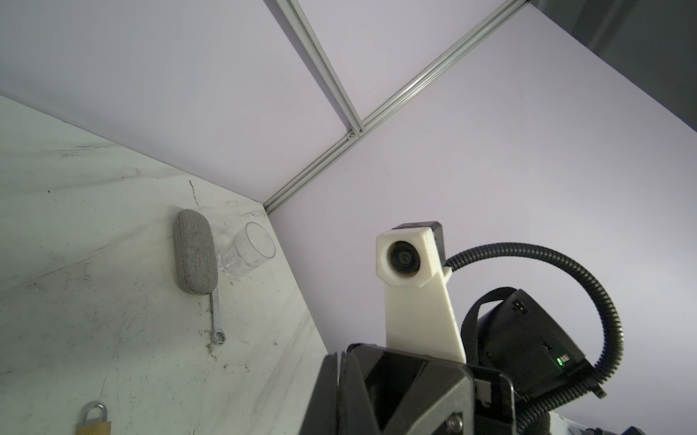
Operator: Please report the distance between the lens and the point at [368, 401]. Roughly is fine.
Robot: 7 cm.
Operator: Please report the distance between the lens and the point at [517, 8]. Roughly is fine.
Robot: 76 cm.
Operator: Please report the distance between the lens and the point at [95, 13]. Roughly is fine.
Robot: 35 cm.
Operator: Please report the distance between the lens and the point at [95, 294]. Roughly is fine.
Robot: 31 cm.
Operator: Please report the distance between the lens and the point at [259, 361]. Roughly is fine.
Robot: 47 cm.
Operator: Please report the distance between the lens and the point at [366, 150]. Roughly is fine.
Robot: 84 cm.
